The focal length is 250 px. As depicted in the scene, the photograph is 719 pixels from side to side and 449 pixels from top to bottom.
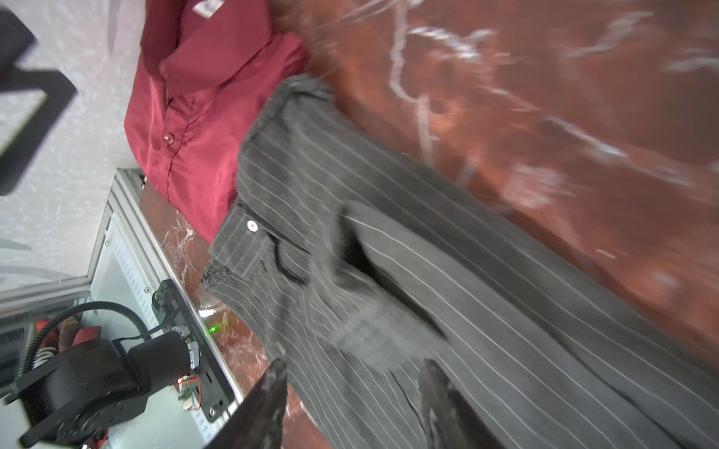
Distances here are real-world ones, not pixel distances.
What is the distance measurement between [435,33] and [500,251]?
0.503 ft

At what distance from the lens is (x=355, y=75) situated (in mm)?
218

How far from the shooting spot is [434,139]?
192 millimetres

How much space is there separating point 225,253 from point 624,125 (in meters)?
0.334

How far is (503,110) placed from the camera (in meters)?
0.169

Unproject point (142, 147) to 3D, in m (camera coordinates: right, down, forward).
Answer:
(-0.294, -0.104, 0.357)

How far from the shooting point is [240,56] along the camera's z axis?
23.9cm

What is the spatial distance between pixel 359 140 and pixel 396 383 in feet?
0.613

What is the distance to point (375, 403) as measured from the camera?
0.725 feet

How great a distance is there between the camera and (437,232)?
0.572 feet

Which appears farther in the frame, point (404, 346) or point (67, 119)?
point (67, 119)

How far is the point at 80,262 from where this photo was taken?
52.9 cm

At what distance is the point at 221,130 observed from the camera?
245 mm

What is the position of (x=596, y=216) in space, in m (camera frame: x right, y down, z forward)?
(0.148, -0.006, 0.152)

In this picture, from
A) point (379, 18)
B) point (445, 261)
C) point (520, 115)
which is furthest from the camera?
point (379, 18)

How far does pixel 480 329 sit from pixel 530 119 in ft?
0.420

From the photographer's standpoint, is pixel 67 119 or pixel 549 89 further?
pixel 67 119
